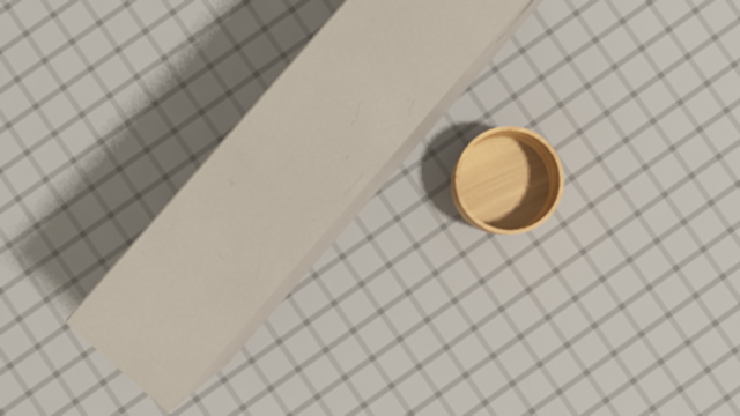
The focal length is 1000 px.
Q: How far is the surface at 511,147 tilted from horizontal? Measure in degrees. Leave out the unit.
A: 0
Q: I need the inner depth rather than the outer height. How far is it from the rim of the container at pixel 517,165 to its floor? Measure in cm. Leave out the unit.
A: 1.7
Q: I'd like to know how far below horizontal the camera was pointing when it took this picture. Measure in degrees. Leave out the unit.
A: 88
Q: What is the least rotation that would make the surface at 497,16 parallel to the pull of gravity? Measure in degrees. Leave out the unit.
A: 90
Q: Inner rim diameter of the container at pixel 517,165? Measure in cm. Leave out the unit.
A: 2.9
